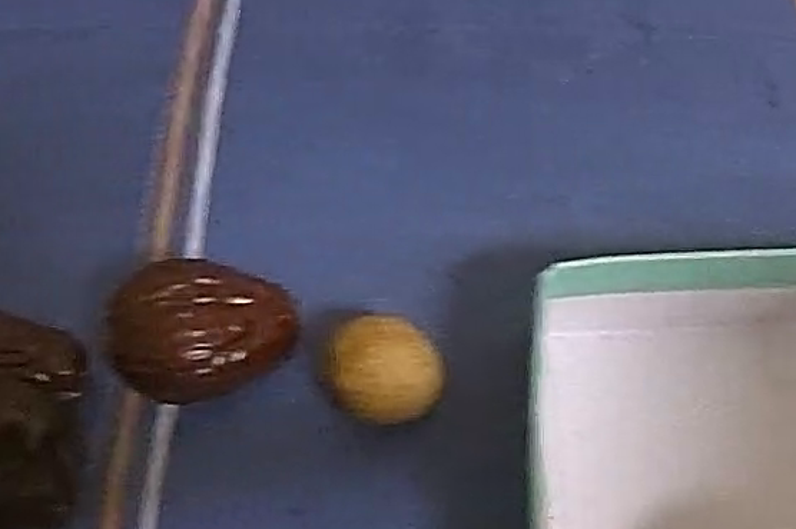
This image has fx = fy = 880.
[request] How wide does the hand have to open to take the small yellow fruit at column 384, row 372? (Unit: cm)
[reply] Measured across, the small yellow fruit at column 384, row 372 comes to 2.7 centimetres.
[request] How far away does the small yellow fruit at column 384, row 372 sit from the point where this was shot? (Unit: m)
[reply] The distance from the camera to the small yellow fruit at column 384, row 372 is 0.194 metres.
